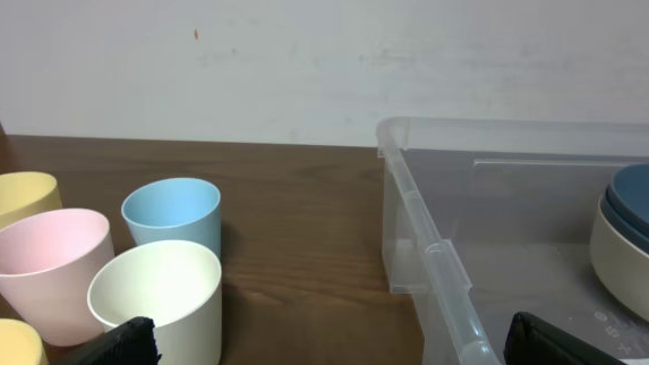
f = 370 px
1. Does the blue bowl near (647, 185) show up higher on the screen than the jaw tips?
Yes.
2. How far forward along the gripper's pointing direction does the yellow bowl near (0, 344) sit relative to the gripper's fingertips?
7.5 cm.
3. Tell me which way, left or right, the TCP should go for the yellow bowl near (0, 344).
Left.
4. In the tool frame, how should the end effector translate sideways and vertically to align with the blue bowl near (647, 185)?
Right by 30.3 cm, down by 6.1 cm.
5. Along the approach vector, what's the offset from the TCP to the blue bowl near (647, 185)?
24.4 cm.
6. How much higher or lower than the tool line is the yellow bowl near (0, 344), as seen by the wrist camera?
Down by 8.4 cm.
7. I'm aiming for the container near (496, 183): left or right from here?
Right.
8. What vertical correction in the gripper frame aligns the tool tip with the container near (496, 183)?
Down by 6.2 cm.
